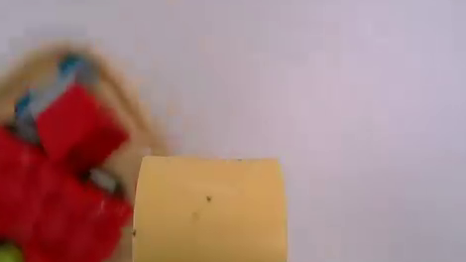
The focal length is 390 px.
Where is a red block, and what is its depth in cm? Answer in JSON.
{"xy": [80, 133], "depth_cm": 19.2}
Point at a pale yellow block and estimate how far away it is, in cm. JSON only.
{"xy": [210, 237], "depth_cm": 7.9}
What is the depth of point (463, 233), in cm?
21.8
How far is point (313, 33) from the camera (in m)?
0.21
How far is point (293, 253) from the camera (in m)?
0.23
